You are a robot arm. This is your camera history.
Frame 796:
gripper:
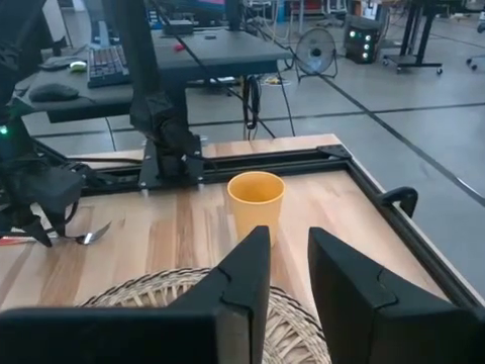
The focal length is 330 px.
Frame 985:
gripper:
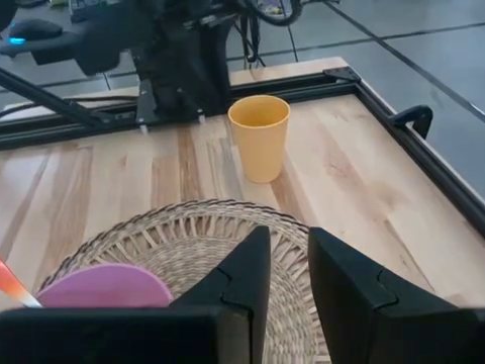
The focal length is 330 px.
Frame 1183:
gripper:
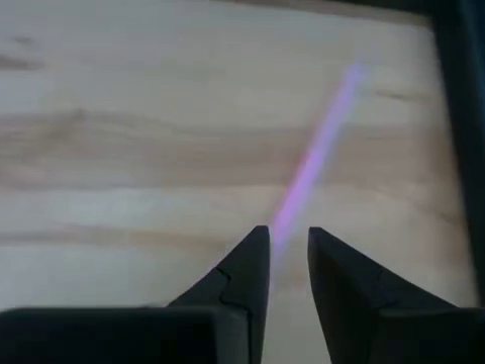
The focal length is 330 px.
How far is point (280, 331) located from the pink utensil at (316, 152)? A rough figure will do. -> approximately 7 centimeters
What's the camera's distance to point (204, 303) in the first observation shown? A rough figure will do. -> approximately 6 centimeters
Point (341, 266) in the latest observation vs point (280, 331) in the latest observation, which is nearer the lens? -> point (341, 266) in the latest observation
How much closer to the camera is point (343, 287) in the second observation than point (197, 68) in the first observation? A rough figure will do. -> 86 centimeters
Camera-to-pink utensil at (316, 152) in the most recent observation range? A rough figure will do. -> approximately 14 centimeters
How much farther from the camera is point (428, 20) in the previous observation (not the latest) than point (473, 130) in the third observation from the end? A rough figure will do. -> 45 centimeters
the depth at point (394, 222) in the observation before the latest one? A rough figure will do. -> approximately 41 centimeters
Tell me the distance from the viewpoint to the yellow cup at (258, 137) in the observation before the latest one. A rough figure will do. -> approximately 42 centimeters
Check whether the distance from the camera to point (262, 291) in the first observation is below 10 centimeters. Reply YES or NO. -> YES
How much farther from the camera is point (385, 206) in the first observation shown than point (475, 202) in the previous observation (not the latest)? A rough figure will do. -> 16 centimeters
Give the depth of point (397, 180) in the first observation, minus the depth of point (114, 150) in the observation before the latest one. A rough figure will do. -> 164 centimeters
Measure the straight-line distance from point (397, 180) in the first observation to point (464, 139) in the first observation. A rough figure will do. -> approximately 105 centimeters
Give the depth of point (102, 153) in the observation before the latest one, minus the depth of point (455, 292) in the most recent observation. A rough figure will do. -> 43 centimeters
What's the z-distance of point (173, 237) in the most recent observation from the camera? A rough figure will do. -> approximately 13 centimeters
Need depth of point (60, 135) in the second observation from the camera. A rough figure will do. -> approximately 61 centimeters
